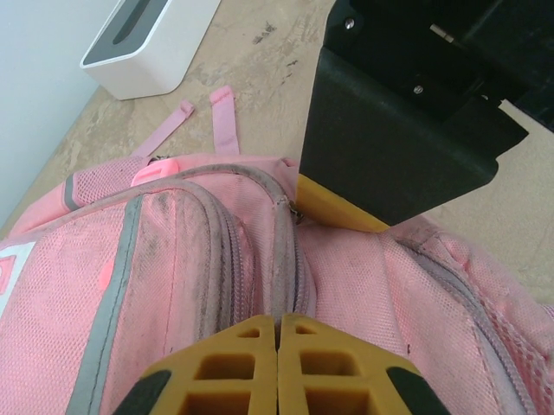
1. Taking the spot at column 377, row 95 as the closer one, how much farther is the backpack at column 174, row 260 in meters? Answer in JSON.
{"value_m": 0.062}
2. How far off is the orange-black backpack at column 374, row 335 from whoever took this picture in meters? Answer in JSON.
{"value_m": null}
3. Tell me if the spot at column 426, row 355 is nearer to the camera than 0.059 metres. Answer in JSON.
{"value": false}
